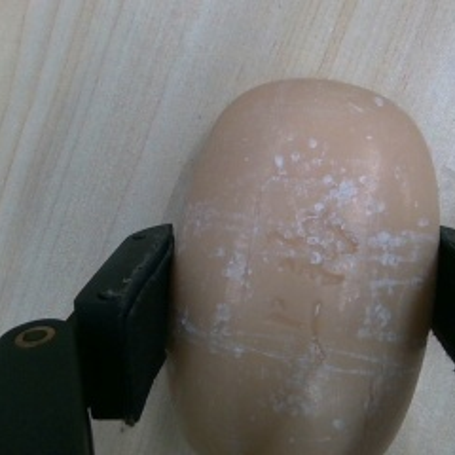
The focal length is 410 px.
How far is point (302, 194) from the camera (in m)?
0.073
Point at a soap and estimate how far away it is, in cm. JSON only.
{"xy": [308, 234], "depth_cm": 7.2}
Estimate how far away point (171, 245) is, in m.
0.088
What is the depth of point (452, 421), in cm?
10.8
